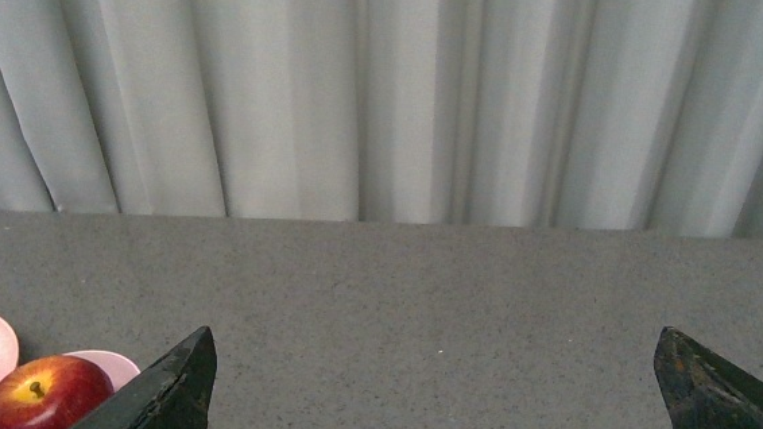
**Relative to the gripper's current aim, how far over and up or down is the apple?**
Adjust 22.6 centimeters left and 20.5 centimeters down.

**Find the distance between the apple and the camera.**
Around 35.3 centimeters.

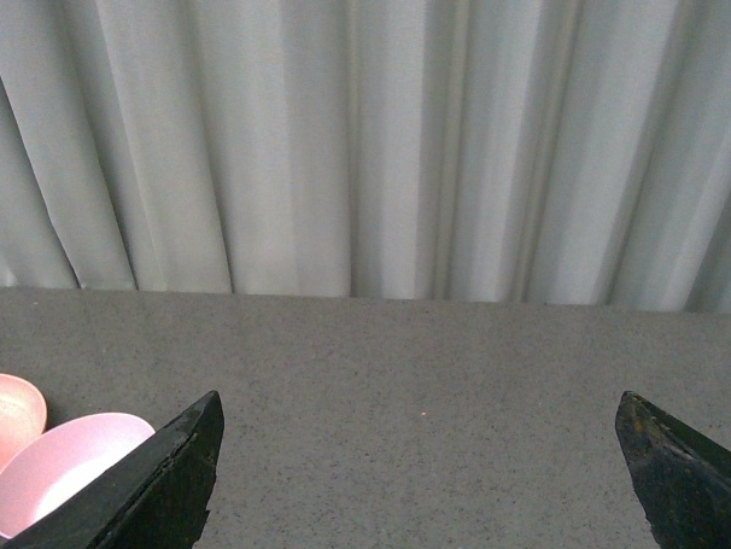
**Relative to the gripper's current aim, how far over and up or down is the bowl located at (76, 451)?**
Adjust 26.9 centimeters left and 26.0 centimeters down.

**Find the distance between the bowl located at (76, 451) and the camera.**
Around 41.9 centimeters.

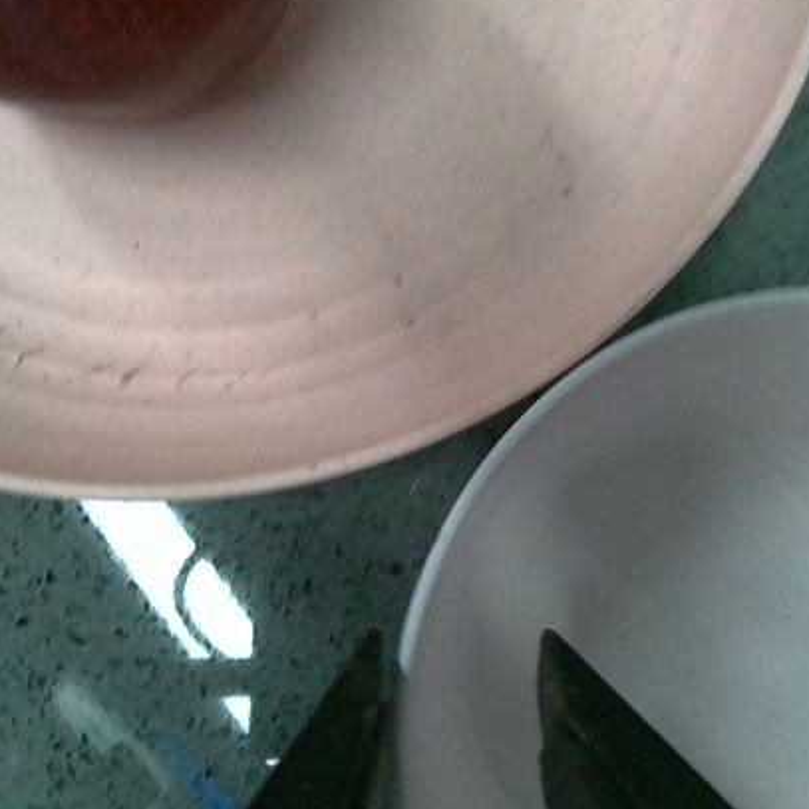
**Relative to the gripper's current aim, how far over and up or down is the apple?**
Adjust 4.4 centimeters left and 6.6 centimeters up.

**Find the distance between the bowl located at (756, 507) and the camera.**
Around 14.8 centimeters.

